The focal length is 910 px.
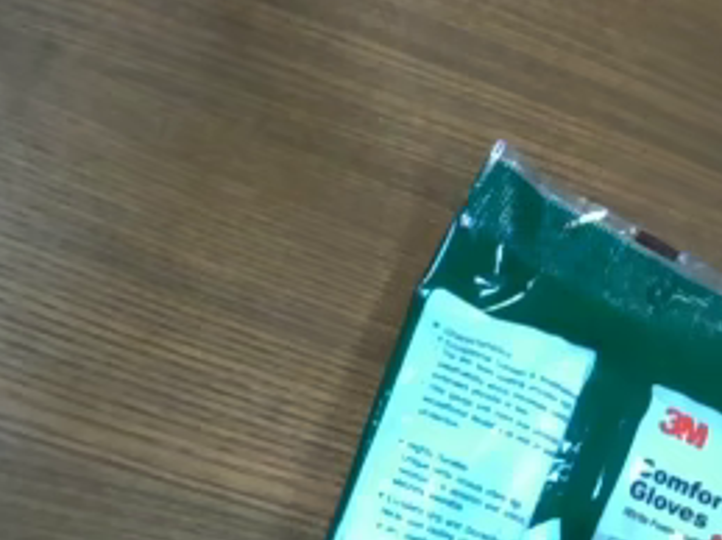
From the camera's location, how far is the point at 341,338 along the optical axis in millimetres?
255

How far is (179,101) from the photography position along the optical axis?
0.856 feet

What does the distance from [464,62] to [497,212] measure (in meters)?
0.052

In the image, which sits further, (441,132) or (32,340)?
(441,132)

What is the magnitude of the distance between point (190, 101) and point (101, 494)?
10.8cm

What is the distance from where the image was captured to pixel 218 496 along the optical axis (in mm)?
239

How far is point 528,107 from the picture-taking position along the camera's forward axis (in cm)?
28.4

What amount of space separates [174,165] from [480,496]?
12.3cm

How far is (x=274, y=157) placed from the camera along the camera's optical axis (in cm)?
26.3

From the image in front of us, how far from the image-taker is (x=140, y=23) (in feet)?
0.865

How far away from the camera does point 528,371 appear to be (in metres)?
0.251

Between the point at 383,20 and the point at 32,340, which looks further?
the point at 383,20

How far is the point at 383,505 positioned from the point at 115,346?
3.18 inches

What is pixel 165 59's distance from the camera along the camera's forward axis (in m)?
0.263

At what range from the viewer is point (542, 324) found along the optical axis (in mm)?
256

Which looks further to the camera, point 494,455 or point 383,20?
point 383,20

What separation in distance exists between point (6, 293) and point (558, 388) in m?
0.148

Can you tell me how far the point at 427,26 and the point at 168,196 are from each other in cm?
9.5

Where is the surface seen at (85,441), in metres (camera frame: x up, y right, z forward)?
(-0.044, -0.069, 0.236)

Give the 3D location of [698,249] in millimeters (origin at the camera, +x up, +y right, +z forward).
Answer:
(7, 111, 288)

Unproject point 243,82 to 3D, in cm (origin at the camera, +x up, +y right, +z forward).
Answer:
(5.2, -3.2, 26.6)
